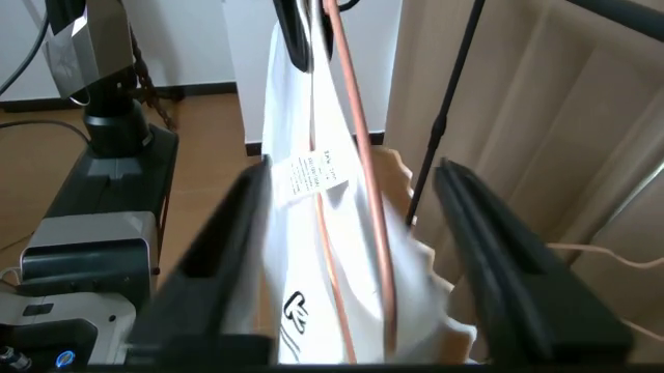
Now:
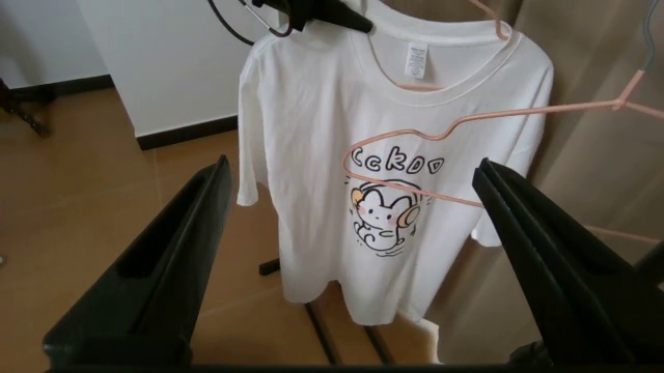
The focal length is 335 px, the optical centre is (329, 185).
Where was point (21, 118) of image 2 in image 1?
[157, 113]
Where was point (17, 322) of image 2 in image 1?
hidden
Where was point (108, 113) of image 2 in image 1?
[224, 117]
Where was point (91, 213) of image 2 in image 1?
[199, 207]
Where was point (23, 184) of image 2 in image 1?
hidden
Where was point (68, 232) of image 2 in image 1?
[179, 220]
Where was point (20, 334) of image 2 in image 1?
hidden
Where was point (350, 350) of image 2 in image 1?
out of view
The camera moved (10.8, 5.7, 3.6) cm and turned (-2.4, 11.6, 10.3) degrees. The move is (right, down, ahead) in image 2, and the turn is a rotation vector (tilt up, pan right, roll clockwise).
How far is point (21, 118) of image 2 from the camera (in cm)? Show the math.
Same point in image 1: (157, 113)
Lens distortion: too large to triangulate
Estimated depth: about 178.1 cm
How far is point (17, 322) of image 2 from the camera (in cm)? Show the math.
Same point in image 1: hidden, so can't triangulate
Estimated depth: about 106.3 cm
